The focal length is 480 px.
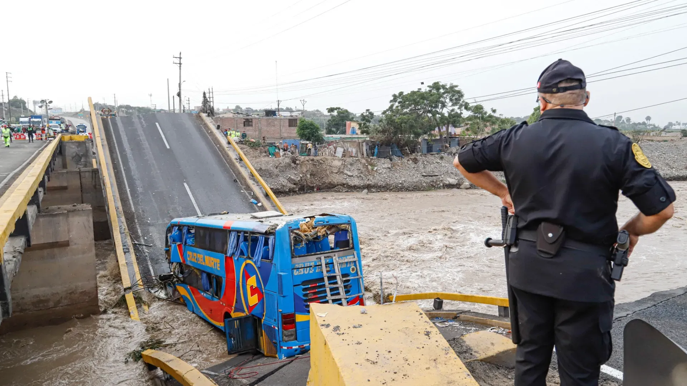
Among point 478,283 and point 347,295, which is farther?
point 478,283

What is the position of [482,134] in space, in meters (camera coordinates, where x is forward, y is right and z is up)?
(50.12, 14.57, 6.13)

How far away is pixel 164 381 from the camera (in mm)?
8273

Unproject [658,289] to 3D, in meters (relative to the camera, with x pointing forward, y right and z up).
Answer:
(15.09, 9.95, -3.04)

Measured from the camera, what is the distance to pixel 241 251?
9.27m

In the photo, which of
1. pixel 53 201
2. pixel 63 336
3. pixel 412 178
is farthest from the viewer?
pixel 412 178

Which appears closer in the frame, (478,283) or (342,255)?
(342,255)

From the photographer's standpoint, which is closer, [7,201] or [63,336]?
[7,201]

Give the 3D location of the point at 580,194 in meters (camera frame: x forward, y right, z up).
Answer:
(2.45, 1.21, -0.01)

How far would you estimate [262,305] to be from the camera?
8.69 metres

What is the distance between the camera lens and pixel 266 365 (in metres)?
7.66

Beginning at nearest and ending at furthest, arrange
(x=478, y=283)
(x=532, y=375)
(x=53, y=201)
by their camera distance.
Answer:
(x=532, y=375) → (x=478, y=283) → (x=53, y=201)

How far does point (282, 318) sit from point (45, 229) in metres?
7.67

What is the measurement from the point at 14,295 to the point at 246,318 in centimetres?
679

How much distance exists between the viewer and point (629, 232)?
255cm

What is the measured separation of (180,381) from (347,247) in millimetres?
3661

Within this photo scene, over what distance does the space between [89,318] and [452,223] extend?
18.8 m

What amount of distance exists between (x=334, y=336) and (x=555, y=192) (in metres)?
1.89

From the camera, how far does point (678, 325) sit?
5859 mm

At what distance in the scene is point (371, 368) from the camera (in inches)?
125

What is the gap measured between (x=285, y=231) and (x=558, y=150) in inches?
246

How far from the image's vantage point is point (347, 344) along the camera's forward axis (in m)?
3.43

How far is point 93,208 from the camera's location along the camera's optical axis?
2384 centimetres
